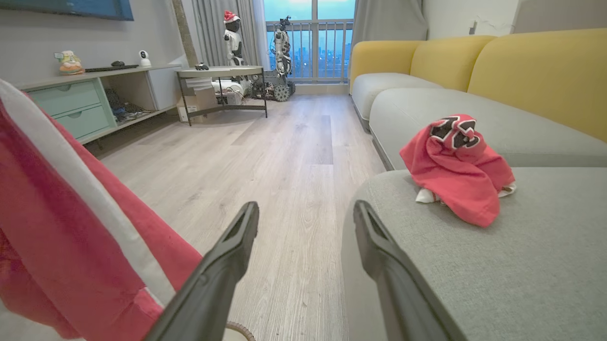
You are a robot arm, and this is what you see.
Tell which is farther away: the surface at (x=548, y=199) or the surface at (x=269, y=27). Reply in plain English. Answer: Between the surface at (x=548, y=199) and the surface at (x=269, y=27), the object deeper in the scene is the surface at (x=269, y=27).
Measure how far the surface at (x=479, y=90) and the surface at (x=392, y=77) are from each other. Reply in plain English. Answer: The vector from the surface at (x=479, y=90) to the surface at (x=392, y=77) has a length of 0.82 m.
Which is the more faraway one, the surface at (x=479, y=90) or the surface at (x=392, y=77)? Reply in plain English. Answer: Ranking the surface at (x=479, y=90) and the surface at (x=392, y=77) by depth, the farther comes out as the surface at (x=392, y=77).
distance from camera to the surface at (x=290, y=135)? Reply in plain English. Answer: The camera is separated from the surface at (x=290, y=135) by 1.94 m.
The surface at (x=52, y=81) and the surface at (x=412, y=220): which of them is farther from the lens? Reply in plain English. Answer: Of the pair the surface at (x=52, y=81) and the surface at (x=412, y=220), the one farther out is the surface at (x=52, y=81).
